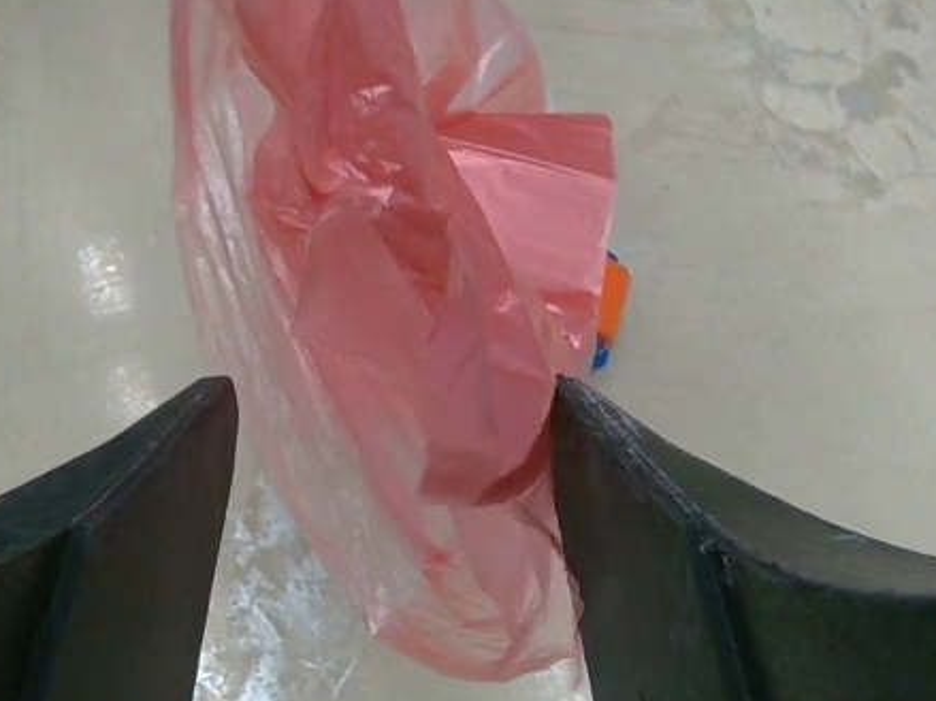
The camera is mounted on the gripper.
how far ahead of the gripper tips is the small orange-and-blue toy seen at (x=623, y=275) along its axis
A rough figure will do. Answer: ~16 cm
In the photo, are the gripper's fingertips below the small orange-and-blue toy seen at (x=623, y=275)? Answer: yes
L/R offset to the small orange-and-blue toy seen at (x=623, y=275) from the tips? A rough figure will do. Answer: right by 10 cm
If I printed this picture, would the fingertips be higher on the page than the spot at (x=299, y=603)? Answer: yes
